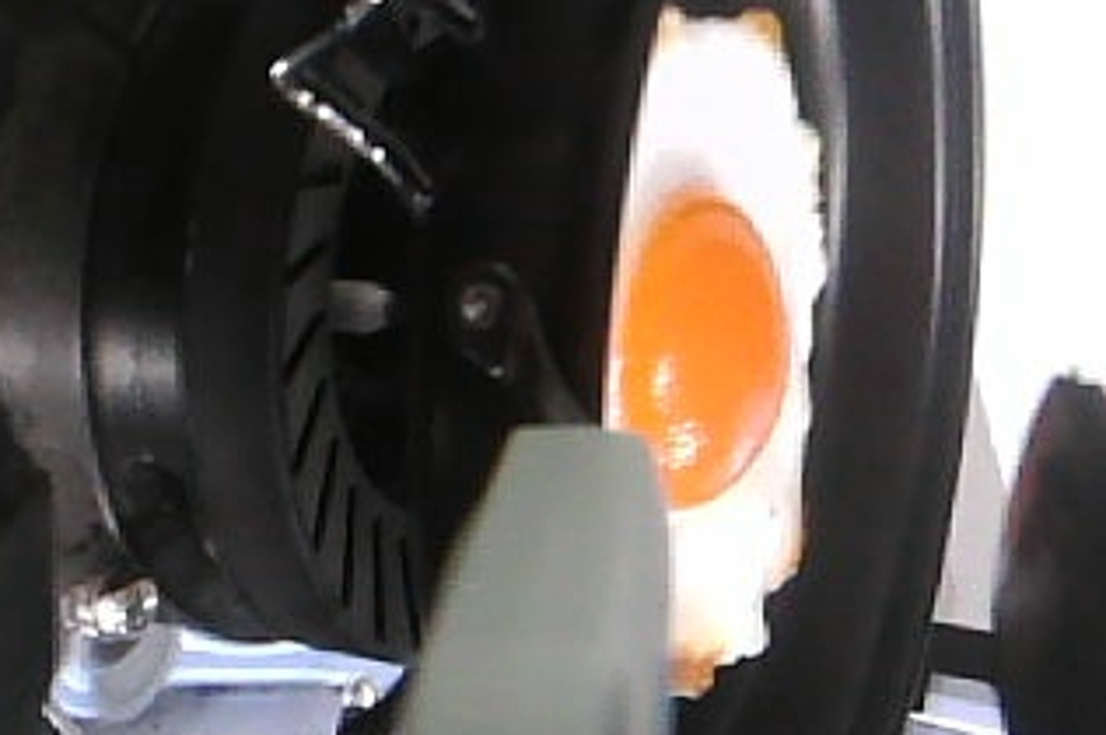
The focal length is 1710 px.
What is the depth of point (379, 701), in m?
0.281
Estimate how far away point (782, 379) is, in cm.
24.6
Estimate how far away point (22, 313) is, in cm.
19.9
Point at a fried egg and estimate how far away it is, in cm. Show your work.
Position in the image: (719, 274)
Opposite edges: (682, 694), (742, 15)
Apparent span = sqrt((742 - 682)^2 + (694 - 15)^2) = 682 px
Physical span ≈ 9.6 cm
Distance = focal length * physical span / apparent span = 1710 * 9.6 / 682 = 24.1 cm
